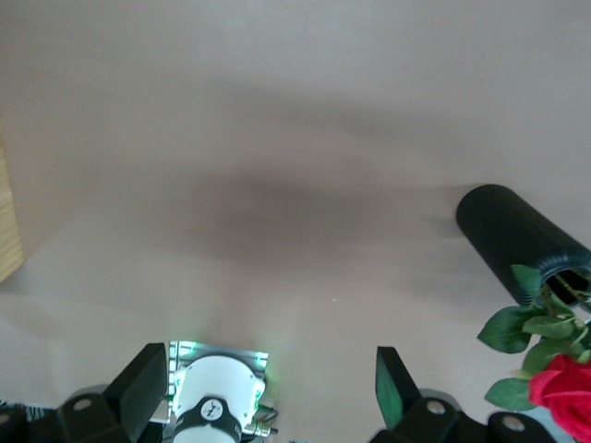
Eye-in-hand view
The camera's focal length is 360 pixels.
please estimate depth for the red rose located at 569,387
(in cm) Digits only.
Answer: 28.9
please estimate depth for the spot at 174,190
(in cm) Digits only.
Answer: 55.2
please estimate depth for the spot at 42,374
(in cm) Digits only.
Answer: 74.8
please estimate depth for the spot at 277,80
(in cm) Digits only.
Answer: 47.7
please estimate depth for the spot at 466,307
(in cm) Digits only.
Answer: 65.4
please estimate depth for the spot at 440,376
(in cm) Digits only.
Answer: 73.9
